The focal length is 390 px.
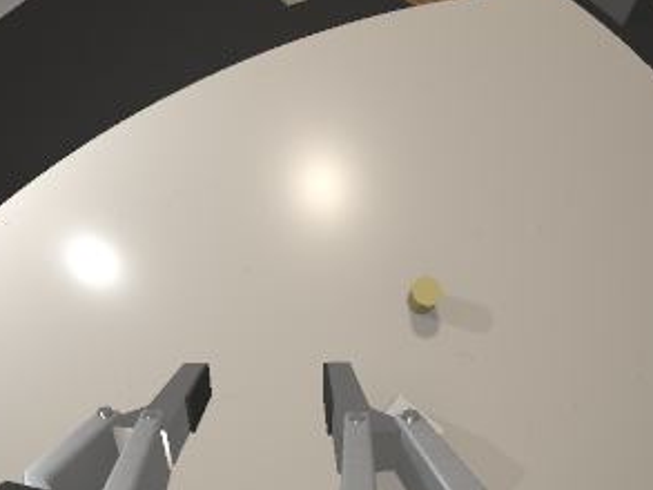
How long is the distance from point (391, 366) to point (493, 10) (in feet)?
1.777

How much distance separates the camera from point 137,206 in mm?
350

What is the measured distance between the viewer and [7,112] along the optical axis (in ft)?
5.324

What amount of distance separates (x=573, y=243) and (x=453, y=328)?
15.4 cm

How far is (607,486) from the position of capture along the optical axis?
8.68 inches

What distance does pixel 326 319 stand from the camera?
0.294 meters

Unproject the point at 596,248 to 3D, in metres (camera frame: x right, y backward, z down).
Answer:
(0.262, -0.313, -0.006)

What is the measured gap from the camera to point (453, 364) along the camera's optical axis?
0.275 m

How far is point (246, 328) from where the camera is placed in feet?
0.962

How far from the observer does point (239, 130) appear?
0.382 meters

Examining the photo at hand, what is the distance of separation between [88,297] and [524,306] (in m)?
0.391

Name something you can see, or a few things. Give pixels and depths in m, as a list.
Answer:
- cylinder (424, 295): 0.274 m

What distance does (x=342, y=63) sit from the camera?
42.1cm

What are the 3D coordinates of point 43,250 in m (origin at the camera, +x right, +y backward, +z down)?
(-0.302, -0.336, -0.004)

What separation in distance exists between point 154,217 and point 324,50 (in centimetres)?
28.2
